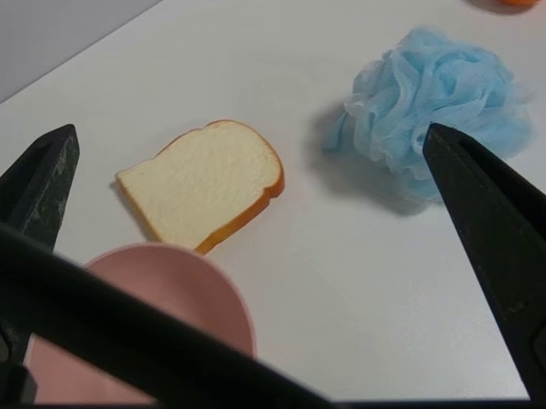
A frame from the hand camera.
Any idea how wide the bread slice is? 13.4 centimeters
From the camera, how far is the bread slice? 42.2 centimeters
